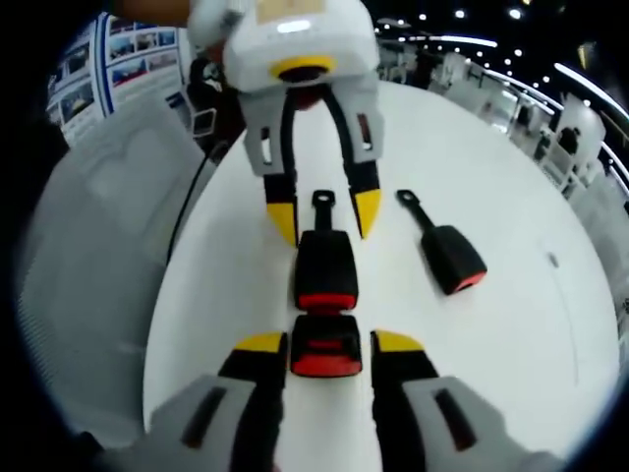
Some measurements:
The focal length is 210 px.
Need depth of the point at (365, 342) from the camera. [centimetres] 15.2
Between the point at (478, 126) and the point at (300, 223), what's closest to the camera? point at (300, 223)
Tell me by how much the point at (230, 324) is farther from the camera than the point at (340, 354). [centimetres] 3.9
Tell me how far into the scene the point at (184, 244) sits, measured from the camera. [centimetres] 20.9
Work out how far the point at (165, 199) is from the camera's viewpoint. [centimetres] 22.0
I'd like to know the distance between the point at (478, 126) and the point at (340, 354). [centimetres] 110.5
